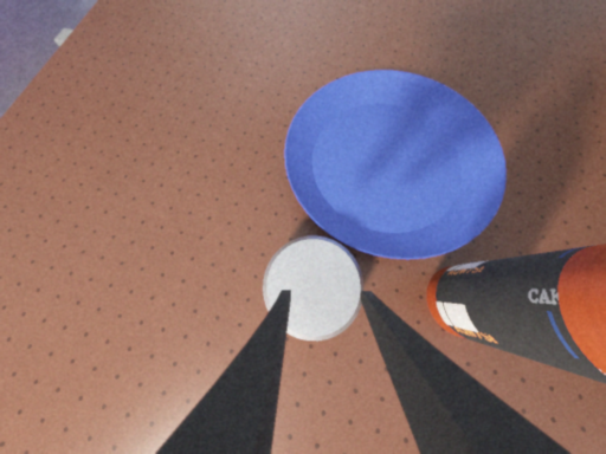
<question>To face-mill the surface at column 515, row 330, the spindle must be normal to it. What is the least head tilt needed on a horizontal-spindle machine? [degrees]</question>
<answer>0°.</answer>
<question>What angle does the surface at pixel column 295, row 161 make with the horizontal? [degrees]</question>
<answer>35°.</answer>
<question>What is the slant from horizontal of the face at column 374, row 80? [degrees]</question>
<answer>36°.</answer>
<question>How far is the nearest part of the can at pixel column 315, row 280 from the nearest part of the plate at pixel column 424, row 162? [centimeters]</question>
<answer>0.4cm.</answer>
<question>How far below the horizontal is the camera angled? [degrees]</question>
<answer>74°.</answer>
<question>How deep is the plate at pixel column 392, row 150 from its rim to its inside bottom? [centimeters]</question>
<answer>1.9cm.</answer>
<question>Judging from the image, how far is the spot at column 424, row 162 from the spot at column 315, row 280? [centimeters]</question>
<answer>18.5cm.</answer>
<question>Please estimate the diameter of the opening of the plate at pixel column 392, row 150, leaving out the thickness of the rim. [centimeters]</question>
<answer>22.4cm.</answer>
